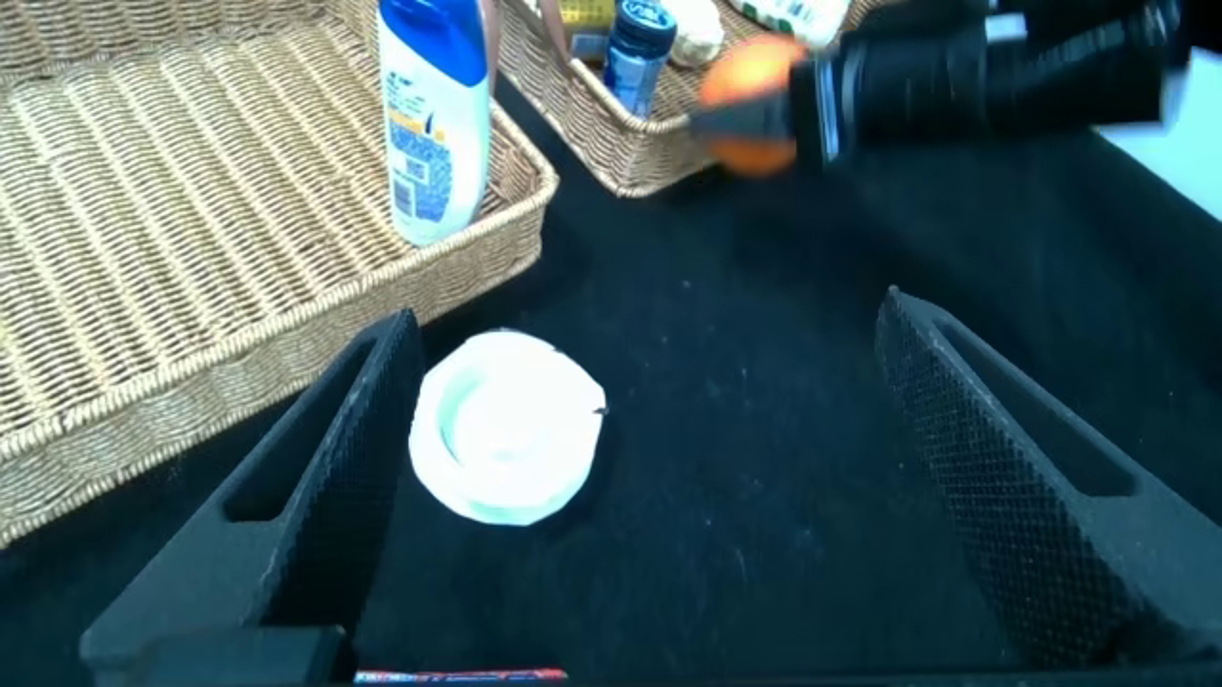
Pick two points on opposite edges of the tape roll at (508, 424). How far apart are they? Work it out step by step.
Physical size ~ 10.4 cm
Edge pixels: (481, 522), (530, 335)
Size in pixels = sqrt((530 - 481)**2 + (522 - 335)**2) = 193 px
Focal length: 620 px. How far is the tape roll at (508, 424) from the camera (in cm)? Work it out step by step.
Distance = focal length * physical size / size in pixels = 620 * 10.4 / 193 = 33.4 cm
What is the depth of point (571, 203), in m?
0.459
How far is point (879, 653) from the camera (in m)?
0.333
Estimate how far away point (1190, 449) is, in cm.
45.5
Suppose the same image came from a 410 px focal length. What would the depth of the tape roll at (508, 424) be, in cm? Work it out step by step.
Distance = focal length * physical size / size in pixels = 410 * 10.4 / 193 = 22.1 cm
